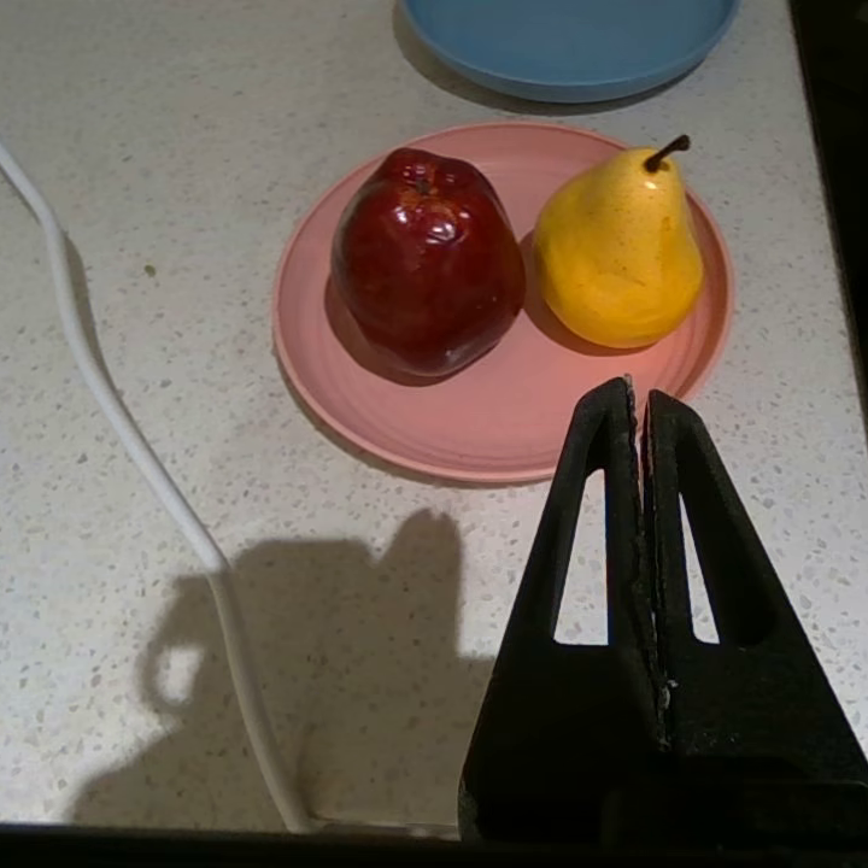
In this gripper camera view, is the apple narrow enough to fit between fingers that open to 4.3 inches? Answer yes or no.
Yes
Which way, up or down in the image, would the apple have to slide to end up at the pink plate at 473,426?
Down
